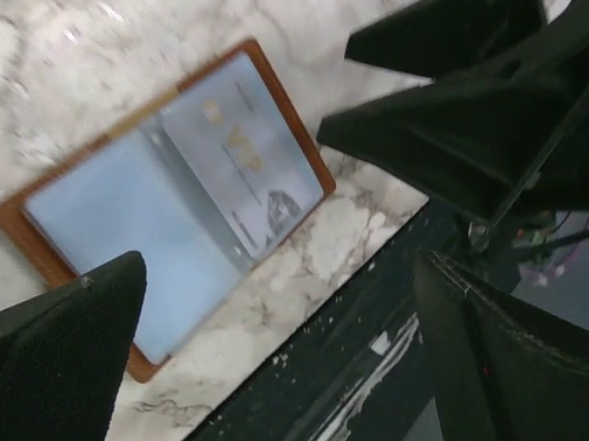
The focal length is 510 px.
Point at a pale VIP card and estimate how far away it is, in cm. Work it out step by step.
Location: (224, 125)
Endpoints: (199, 83), (296, 225)
Span in pixels = sqrt((296 - 199)^2 + (225 - 83)^2) = 172 px
Physical span: about 9.3 cm
Depth = focal length * physical span / span in pixels = 510 * 9.3 / 172 = 27.6 cm
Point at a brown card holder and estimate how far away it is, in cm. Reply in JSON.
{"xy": [15, 224], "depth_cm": 20.2}
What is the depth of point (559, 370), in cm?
6.8
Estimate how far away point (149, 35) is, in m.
0.245
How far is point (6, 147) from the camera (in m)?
0.206
